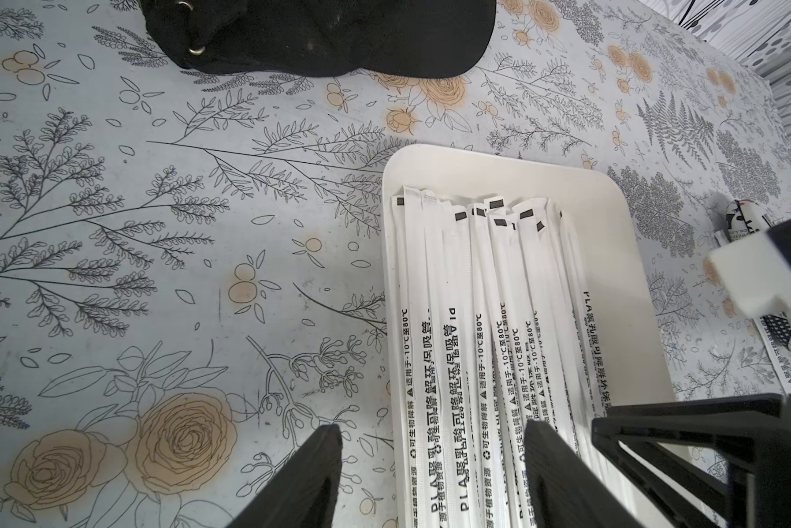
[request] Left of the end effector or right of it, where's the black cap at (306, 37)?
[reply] Left.
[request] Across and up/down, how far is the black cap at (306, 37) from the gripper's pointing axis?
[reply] Left 7.2 cm, then up 12.2 cm.
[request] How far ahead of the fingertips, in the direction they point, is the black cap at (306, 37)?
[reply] 15.5 cm.
